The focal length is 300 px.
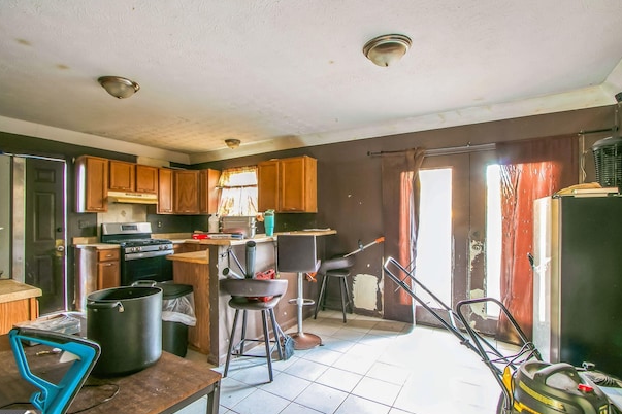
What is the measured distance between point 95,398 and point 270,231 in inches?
102

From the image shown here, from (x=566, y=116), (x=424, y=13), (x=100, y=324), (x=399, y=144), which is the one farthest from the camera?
(x=399, y=144)

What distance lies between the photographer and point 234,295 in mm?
2487

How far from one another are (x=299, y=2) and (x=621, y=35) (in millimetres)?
2151

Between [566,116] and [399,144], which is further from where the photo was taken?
[399,144]

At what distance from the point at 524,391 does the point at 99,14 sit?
2956mm

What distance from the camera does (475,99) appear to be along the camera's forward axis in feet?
10.6

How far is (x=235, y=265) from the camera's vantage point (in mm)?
2902

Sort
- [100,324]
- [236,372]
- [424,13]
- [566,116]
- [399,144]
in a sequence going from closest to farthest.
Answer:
1. [100,324]
2. [424,13]
3. [236,372]
4. [566,116]
5. [399,144]

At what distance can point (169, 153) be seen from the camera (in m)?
5.71

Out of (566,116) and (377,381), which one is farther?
(566,116)

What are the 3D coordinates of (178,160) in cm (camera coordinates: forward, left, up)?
(590, 258, 91)

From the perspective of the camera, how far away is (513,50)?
7.43ft

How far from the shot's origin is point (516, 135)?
3321 mm

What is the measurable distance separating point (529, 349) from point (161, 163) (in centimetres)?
584

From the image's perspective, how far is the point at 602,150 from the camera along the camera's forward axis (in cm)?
237

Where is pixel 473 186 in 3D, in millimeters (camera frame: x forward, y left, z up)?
(3515, -1865, 229)

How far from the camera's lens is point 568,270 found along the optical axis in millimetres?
1928

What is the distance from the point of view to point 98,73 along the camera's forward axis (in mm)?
2542

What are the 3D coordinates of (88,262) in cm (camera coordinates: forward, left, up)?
(428, 319, -79)

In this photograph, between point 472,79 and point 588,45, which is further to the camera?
point 472,79

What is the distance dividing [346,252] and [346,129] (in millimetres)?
1750

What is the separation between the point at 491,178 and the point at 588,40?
1534 millimetres
